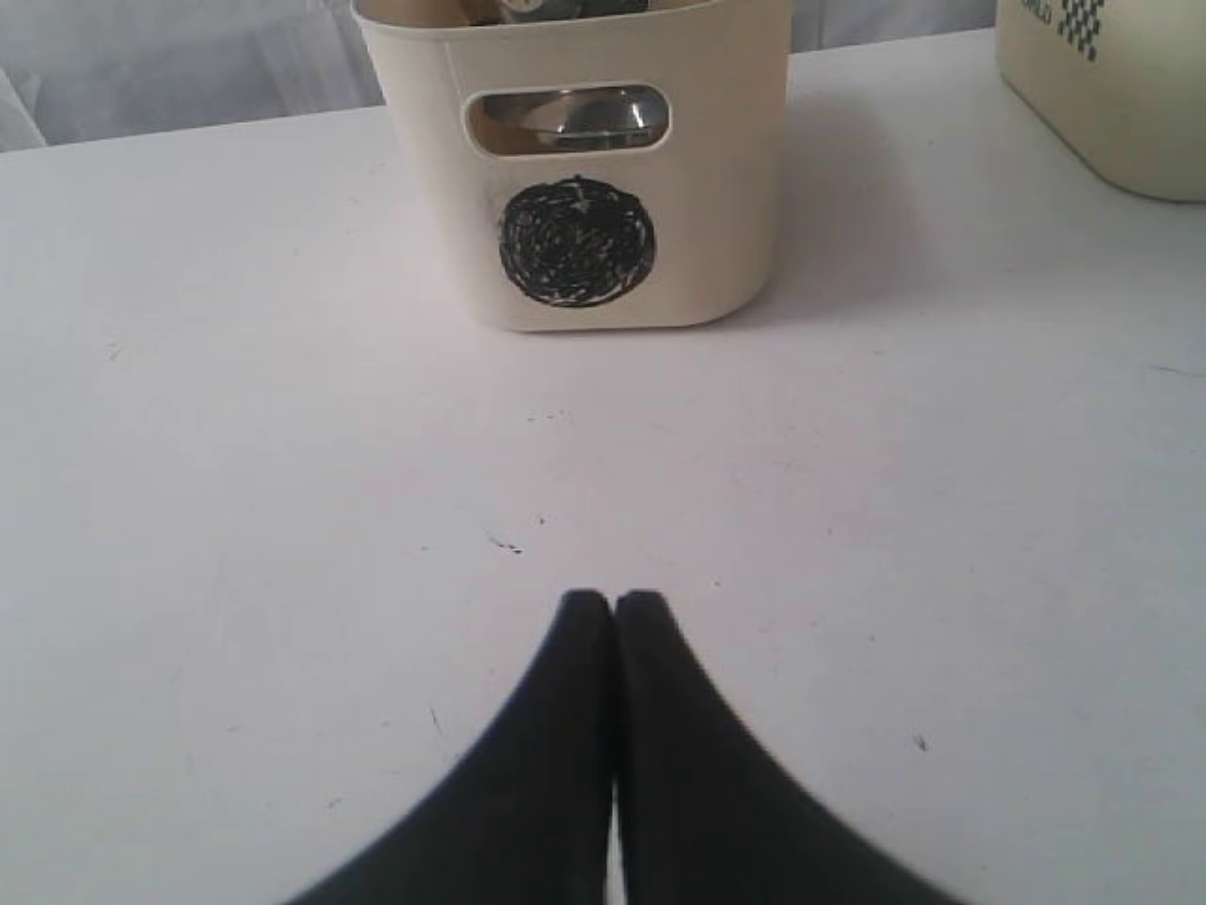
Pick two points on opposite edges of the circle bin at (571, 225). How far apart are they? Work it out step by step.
Actual size: about 15.5 cm
Edges: (409, 164), (779, 164)
Size in pixels = 779 - 409 = 370 px
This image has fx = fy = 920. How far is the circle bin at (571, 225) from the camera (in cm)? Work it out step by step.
Depth = focal length * actual size / size in pixels = 920 * 15.5 / 370 = 38.5 cm
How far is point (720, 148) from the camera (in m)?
0.36
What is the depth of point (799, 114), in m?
0.60
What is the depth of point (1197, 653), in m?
0.27
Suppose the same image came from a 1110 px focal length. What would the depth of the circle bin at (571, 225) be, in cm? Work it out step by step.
Depth = focal length * actual size / size in pixels = 1110 * 15.5 / 370 = 46.5 cm
